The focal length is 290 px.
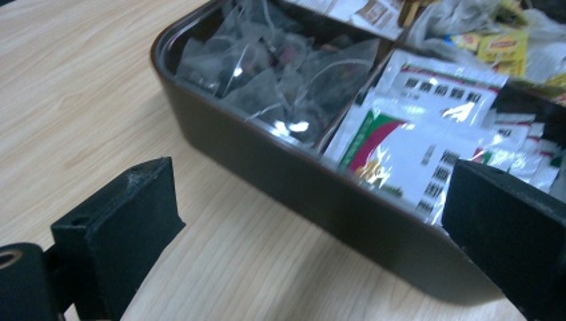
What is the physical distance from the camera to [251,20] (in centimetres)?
21.6

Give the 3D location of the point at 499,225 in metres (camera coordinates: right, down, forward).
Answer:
(0.055, 0.016, 0.072)

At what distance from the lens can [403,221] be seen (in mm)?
125

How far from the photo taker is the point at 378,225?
0.139 metres

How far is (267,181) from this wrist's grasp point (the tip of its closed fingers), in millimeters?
67

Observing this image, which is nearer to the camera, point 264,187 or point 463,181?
point 463,181

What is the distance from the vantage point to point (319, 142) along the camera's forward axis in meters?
0.160

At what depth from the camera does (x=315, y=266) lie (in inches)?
6.60

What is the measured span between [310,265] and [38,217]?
173 mm

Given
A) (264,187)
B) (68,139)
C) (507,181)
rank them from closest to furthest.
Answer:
(507,181)
(264,187)
(68,139)

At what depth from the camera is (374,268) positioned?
6.59 inches

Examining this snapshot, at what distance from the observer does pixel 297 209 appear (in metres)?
0.181

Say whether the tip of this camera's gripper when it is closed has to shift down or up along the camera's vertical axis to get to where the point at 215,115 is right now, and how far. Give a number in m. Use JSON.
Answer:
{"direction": "up", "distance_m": 0.031}

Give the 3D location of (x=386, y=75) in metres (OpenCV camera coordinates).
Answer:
(0.071, -0.057, 0.194)

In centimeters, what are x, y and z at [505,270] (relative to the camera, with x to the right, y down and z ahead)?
(5.6, 2.8, 7.1)

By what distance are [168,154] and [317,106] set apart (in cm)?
11.3

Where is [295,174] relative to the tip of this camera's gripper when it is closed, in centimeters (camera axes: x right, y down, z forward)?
(-0.3, 0.1, 3.8)

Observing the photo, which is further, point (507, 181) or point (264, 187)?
point (264, 187)

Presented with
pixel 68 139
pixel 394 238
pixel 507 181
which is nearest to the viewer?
pixel 507 181

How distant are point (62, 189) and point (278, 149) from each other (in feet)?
0.513

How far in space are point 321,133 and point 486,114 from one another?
99 mm

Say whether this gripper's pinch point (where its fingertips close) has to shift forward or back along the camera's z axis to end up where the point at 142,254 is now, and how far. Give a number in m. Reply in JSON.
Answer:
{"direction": "back", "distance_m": 0.039}

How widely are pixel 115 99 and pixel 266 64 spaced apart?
0.141 meters

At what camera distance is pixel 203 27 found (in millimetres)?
202

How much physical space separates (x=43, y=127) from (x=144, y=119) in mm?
76

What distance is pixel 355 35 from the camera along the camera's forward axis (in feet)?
0.686

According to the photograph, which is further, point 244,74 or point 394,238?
point 244,74
